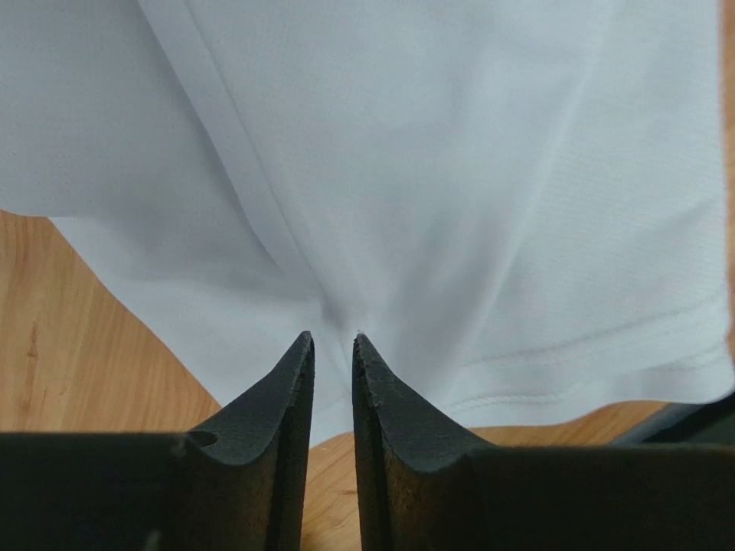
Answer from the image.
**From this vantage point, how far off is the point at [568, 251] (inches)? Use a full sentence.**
The point at [568, 251] sits 6.3 in from the camera.

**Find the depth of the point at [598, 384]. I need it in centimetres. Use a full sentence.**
The camera sees the point at [598, 384] at a depth of 20.0 cm.

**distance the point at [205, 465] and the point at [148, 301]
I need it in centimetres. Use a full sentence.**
The point at [148, 301] lies at a distance from the point at [205, 465] of about 13.7 cm.

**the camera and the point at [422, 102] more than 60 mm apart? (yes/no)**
Yes

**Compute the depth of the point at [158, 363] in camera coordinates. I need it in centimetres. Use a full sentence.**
The depth of the point at [158, 363] is 18.8 cm.

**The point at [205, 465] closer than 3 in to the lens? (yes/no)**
Yes

